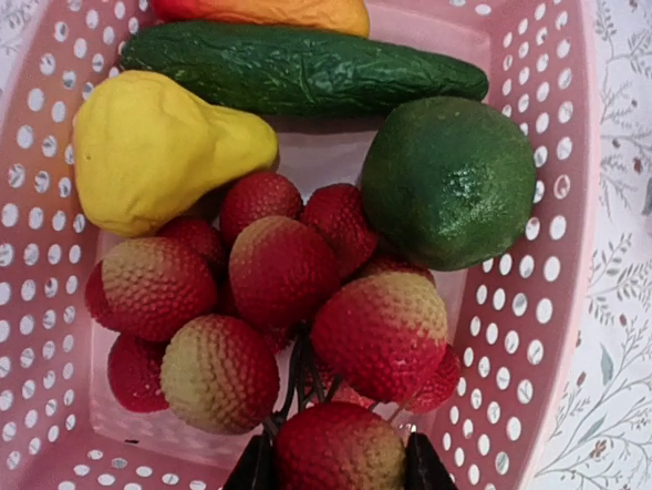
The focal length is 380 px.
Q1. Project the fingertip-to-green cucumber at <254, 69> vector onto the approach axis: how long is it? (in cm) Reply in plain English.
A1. Projected onto the approach axis, the distance from the fingertips to the green cucumber at <254, 69> comes to 9.1 cm.

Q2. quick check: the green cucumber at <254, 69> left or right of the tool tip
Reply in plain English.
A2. The side of the gripper that the green cucumber at <254, 69> is on is the left.

